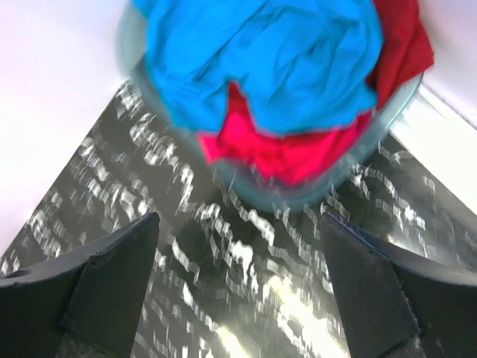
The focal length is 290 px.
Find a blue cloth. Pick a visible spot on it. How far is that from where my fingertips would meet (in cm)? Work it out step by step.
Where the fingertips would meet: at (238, 220), depth ~ 14.9 cm
Blue cloth: at (300, 57), depth ~ 29.3 cm
Ahead = object depth - fingertip depth = 29.3 - 14.9 = 14.4 cm
Right of the fingertips ~ 6.2 cm
Down from the fingertips ~ -14.5 cm
Distance = sqrt(ahead**2 + right**2 + down**2) = sqrt(14.4**2 + 6.2**2 + (-14.5)**2) = 21.4 cm
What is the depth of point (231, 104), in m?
0.357
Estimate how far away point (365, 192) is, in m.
0.363
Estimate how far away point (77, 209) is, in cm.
55.5
